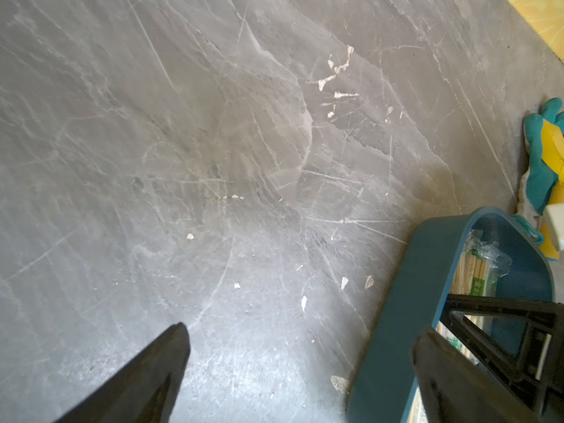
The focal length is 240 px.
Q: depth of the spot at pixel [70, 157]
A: 15 centimeters
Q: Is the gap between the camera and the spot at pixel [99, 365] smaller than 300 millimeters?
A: yep
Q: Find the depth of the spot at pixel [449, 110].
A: 27 centimeters
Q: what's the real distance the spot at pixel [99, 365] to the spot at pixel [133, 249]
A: 7 centimeters
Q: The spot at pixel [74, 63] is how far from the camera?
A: 15 centimeters
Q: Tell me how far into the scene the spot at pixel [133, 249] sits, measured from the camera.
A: 16 centimeters
